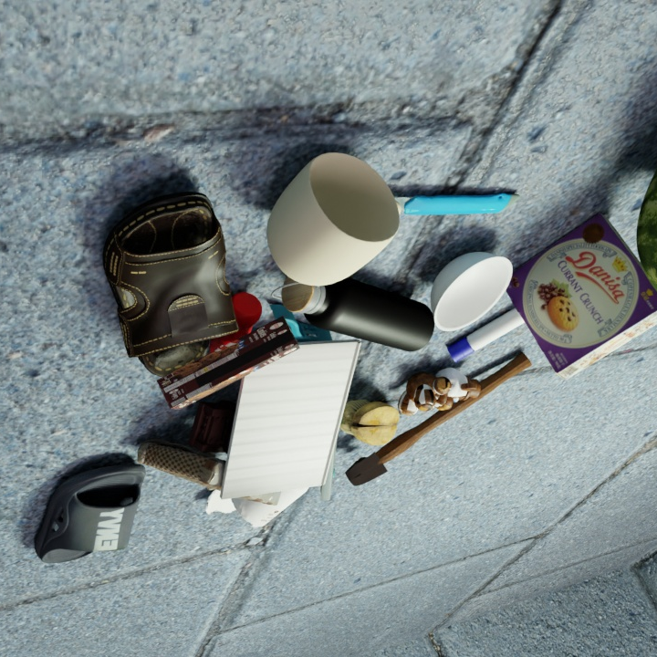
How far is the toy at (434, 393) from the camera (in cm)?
118.2
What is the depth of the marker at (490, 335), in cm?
112.9
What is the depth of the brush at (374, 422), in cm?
115.7
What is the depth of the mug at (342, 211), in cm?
75.5
